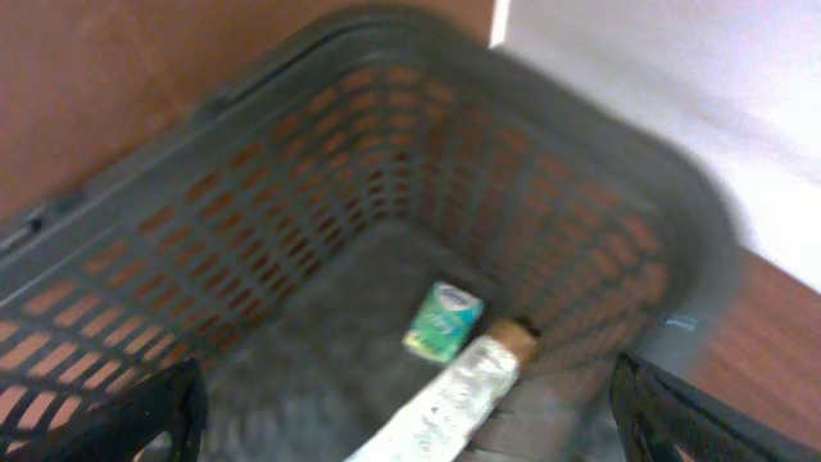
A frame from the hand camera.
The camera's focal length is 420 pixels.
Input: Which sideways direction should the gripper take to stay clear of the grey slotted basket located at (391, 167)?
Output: right
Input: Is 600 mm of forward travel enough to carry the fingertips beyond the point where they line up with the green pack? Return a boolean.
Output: true
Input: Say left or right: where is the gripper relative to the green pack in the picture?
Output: left
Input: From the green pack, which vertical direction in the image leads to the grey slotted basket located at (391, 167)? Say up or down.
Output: up
